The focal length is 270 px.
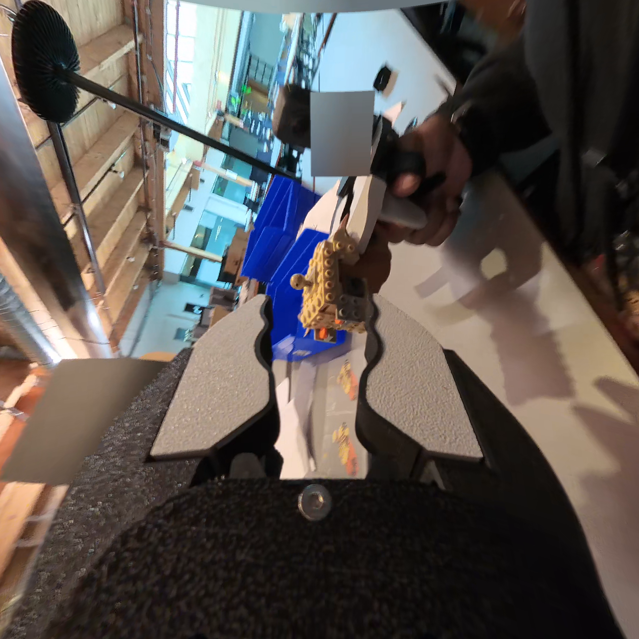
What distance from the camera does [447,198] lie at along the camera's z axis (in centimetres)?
25.7

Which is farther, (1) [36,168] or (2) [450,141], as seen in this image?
(1) [36,168]

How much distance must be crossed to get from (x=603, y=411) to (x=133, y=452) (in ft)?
0.758

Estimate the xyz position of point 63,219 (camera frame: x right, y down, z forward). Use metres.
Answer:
(-3.773, -1.470, 3.955)

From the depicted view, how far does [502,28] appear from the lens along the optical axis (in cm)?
117.2

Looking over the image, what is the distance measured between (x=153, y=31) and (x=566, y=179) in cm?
678.6

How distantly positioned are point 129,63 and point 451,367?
709.2 cm

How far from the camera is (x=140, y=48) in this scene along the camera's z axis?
4450 millimetres

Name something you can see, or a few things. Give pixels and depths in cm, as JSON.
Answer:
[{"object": "model", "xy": [328, 280], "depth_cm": 16.0}]

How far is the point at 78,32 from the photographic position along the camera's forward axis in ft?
11.209

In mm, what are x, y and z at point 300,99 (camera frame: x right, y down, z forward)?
(-17, -189, 230)

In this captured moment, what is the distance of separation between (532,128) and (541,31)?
14.8 centimetres

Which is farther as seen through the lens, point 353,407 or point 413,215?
point 353,407

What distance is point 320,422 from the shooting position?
474 millimetres

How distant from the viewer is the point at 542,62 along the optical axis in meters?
0.145

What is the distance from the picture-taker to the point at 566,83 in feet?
0.430

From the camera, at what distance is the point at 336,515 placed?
0.048 meters

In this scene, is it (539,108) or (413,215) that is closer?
(413,215)
